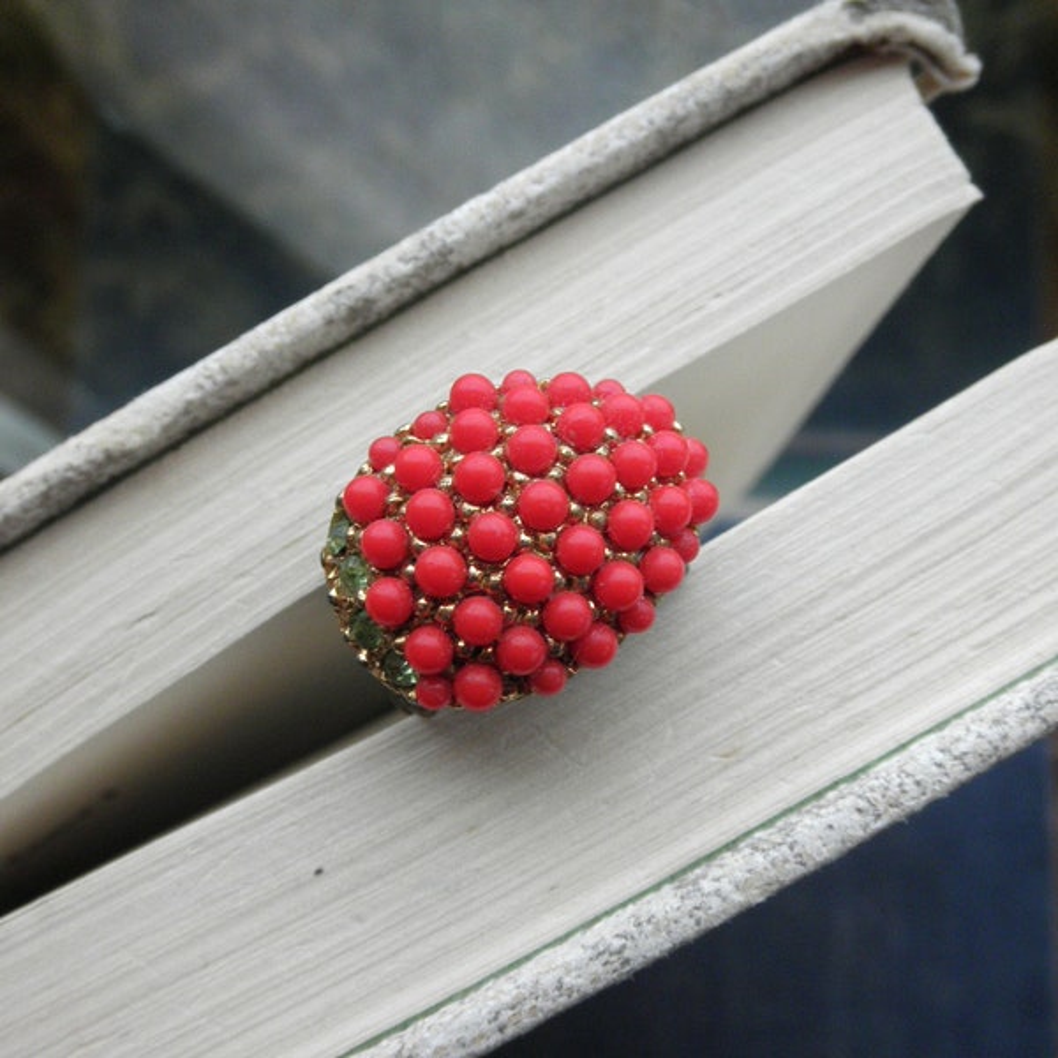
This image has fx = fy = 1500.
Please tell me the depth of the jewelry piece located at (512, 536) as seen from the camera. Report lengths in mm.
96 mm
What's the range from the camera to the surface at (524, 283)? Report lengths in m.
0.113 m
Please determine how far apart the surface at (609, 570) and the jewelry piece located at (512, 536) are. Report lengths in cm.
0.7 cm
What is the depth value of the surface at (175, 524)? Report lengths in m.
0.112 m
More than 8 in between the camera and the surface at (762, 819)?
No
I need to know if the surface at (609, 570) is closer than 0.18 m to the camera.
Yes
